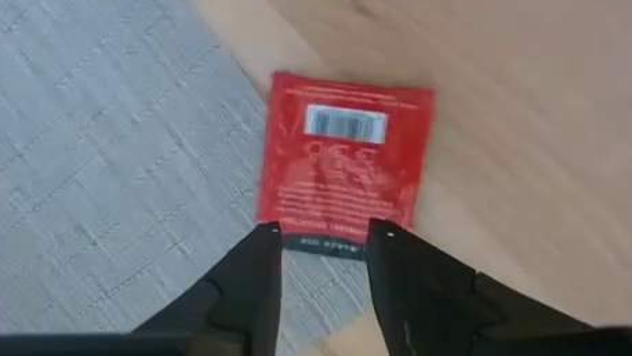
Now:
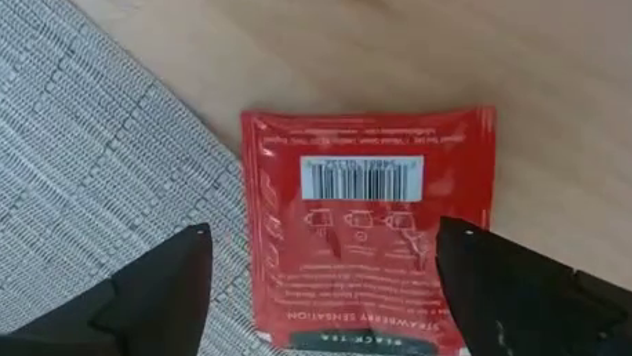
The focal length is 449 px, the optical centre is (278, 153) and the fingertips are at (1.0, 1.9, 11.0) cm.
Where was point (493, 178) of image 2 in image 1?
[428, 136]
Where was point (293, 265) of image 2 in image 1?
[290, 181]
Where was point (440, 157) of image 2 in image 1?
[398, 117]
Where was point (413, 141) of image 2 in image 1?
[382, 103]
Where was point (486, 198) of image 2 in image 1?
[422, 149]
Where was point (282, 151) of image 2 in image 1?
[296, 99]
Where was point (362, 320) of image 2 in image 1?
[331, 228]
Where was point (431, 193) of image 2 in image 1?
[388, 140]
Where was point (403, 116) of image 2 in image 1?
[378, 87]
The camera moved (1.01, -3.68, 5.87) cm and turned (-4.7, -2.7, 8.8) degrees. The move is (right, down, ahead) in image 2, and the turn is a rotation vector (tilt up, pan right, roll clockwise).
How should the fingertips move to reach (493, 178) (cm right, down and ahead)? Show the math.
In image 1: (428, 136)
Lens distortion: small
Corrected for the turn = (428, 136) rotated by (4.7, 2.7, -8.8) degrees = (446, 73)
Shift in y = 73 - 178 = -105 px
Pixels from centre = 73 - 153 = -80 px
Depth = (focal length * move down - pixels from centre * move ahead) / shift = (449 * (-3.68) - (-80) * 5.87) / (-105) = (-1652.32 - (-469.6)) / (-105) = -1182.72 / (-105) = 11.3 cm
Right of the camera = (x - centre x) * depth / focal length = (493 - 278) * 11.3 / 449 = 5.4 cm
Down from the camera = (y - centre y) * depth / focal length = (178 - 153) * 11.3 / 449 = 0.6 cm
From the fingertips = (right, down, depth) - fingertips = (5.4, 0.6, 11.3) - (1.0, 1.9, 11.0) = (4.4, -1.3, 0.3) cm
Would the fingertips close on that exact spot? maybe
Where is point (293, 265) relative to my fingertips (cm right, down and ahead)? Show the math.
In image 1: (290, 181)
Lens distortion: small
Corrected for the turn = (290, 181) rotated by (4.7, 2.7, -8.8) degrees = (312, 141)
Shift in y = 141 - 265 = -124 px
Pixels from centre = 141 - 153 = -12 px
Depth = (focal length * move down - pixels from centre * move ahead) / shift = (449 * (-3.68) - (-12) * 5.87) / (-124) = (-1652.32 - (-70.44)) / (-124) = -1581.88 / (-124) = 12.8 cm
Right of the camera = (x - centre x) * depth / focal length = (293 - 278) * 12.8 / 449 = 0.4 cm
Down from the camera = (y - centre y) * depth / focal length = (265 - 153) * 12.8 / 449 = 3.2 cm
From the fingertips = (right, down, depth) - fingertips = (0.4, 3.2, 12.8) - (1.0, 1.9, 11.0) = (-0.6, 1.3, 1.8) cm
Would the fingertips close on that exact spot? maybe
